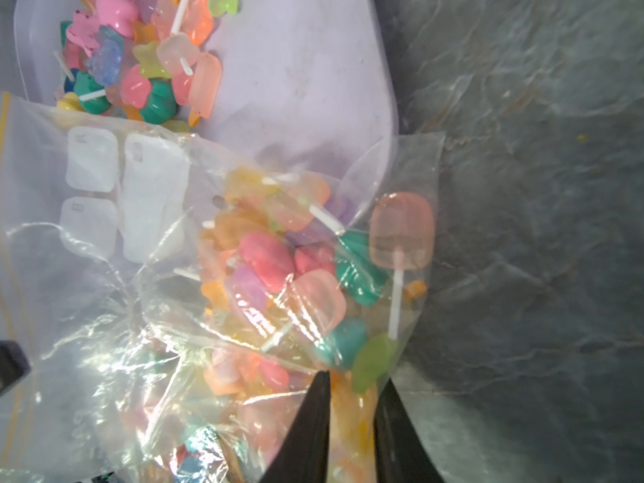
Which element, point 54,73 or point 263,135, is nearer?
point 263,135

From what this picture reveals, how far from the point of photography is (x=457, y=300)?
0.089 meters

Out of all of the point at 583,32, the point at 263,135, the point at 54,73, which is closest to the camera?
the point at 583,32

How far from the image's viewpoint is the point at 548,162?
0.225ft

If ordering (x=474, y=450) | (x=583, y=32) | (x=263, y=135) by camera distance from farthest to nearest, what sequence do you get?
(x=263, y=135) > (x=474, y=450) > (x=583, y=32)

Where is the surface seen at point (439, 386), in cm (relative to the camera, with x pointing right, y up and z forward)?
(4.4, -5.0, 9.7)

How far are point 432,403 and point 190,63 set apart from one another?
179 millimetres

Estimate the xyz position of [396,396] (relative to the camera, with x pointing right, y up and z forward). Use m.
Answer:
(0.023, -0.043, 0.080)

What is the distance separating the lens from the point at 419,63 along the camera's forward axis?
83 millimetres

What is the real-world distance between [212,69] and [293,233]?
91mm

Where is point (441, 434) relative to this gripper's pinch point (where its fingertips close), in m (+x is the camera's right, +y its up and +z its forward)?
(0.036, -0.019, 0.004)

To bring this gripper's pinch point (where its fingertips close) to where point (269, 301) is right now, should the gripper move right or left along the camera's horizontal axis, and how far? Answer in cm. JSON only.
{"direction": "left", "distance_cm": 2.8}

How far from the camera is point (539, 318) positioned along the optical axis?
75 mm

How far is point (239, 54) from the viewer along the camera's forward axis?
0.416 ft

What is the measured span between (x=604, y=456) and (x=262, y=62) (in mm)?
174

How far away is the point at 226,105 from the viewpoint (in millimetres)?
138

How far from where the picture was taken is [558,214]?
0.069 m

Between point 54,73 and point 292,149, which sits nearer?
point 292,149

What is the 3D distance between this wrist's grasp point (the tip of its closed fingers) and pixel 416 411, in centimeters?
3.2

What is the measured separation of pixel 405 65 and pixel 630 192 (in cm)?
7.0

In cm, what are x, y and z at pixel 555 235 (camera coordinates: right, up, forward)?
(6.6, 0.2, 7.0)

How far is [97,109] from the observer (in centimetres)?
18.1

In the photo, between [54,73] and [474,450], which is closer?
[474,450]

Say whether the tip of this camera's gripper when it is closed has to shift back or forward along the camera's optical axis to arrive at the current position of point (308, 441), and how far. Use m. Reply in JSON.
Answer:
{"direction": "back", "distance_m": 0.030}

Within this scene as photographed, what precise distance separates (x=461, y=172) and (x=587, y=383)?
0.067 m

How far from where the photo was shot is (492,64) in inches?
2.86

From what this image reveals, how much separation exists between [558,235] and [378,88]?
70 millimetres
